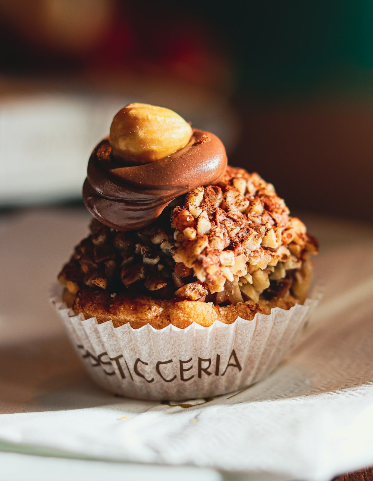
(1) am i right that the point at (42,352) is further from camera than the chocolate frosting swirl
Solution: Yes
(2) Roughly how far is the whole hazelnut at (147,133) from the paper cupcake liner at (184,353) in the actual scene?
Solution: Straight-line distance, the whole hazelnut at (147,133) to the paper cupcake liner at (184,353): 3.8 cm.
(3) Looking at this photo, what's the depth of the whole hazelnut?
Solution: The whole hazelnut is at a depth of 13.0 cm.
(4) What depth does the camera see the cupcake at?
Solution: The cupcake appears at a camera distance of 12.7 cm.
